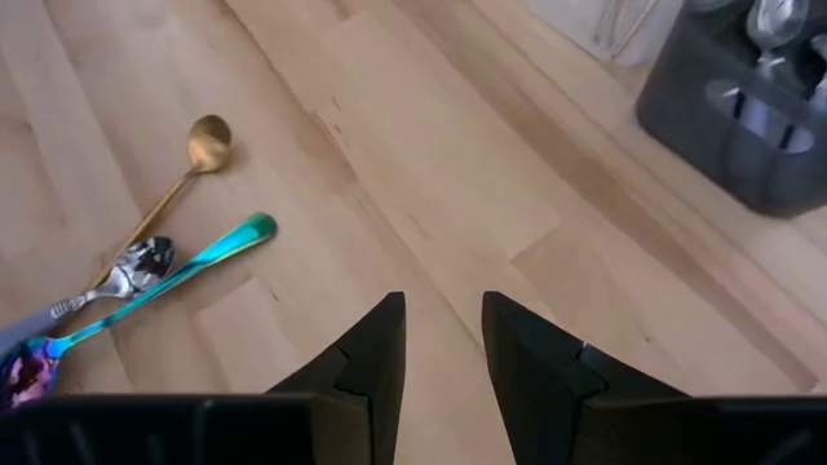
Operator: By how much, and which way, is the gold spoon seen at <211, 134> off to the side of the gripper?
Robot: Estimate: 5.9 inches to the left.
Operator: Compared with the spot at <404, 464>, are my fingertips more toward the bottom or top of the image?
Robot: The fingertips are nearer the top of the image than the spot at <404, 464>.
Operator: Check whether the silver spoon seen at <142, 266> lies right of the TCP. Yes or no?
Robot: no
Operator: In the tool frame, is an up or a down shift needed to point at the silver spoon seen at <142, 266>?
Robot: In the gripper frame, the vertical direction toward the silver spoon seen at <142, 266> is down.
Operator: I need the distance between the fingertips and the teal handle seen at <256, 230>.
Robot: That's about 7.7 inches.
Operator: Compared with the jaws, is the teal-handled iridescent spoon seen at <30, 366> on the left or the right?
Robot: Easy: left.
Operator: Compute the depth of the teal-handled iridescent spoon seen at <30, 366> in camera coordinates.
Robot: That's 9.4 inches.
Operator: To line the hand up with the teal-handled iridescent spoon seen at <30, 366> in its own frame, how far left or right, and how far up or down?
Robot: Shift 9.0 inches to the left and 3.8 inches down.
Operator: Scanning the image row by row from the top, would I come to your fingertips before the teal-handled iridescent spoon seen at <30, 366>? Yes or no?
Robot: Yes.
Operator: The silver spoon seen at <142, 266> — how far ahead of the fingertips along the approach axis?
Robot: Something like 5.5 inches.
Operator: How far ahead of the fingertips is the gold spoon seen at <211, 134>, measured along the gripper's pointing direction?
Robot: 7.9 inches.
